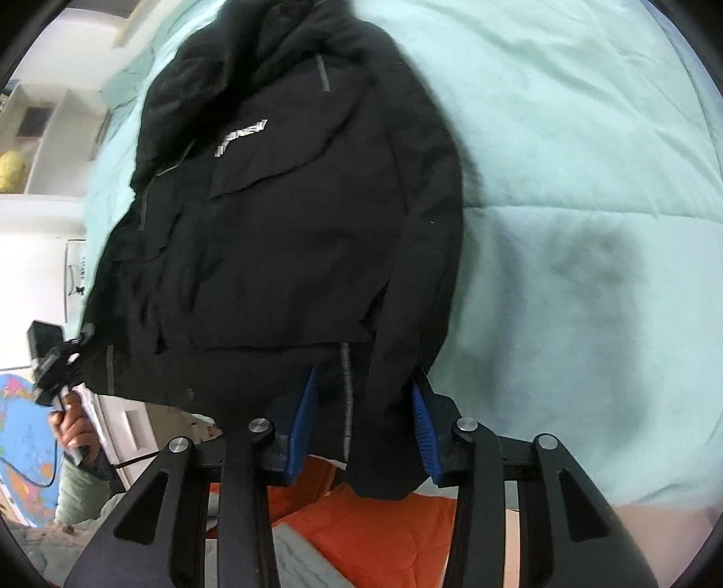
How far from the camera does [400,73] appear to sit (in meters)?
0.15

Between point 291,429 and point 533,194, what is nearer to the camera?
point 291,429

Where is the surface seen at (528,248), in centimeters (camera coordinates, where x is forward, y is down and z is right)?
(13.1, -2.8, 9.0)

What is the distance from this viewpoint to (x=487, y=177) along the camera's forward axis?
0.464 ft

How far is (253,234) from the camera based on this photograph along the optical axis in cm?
20.1

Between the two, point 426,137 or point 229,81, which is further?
point 229,81

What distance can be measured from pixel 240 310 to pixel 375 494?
0.506ft

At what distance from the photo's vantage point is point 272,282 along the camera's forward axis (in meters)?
0.18

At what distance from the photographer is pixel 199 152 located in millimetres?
248

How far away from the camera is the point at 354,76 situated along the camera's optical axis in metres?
0.17

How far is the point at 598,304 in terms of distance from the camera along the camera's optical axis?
0.350 ft

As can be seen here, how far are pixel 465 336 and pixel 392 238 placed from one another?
0.232ft

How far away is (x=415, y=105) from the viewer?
0.468ft

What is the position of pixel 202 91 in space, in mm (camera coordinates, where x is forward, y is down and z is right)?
(196, -222, -170)

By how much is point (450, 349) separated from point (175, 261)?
0.892 ft

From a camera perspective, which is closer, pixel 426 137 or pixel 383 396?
pixel 383 396

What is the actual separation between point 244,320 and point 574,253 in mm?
216

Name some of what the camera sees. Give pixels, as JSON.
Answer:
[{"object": "shelf", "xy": [40, 145]}, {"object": "grey cover", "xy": [298, 561]}, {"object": "orange blanket", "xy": [389, 520]}]
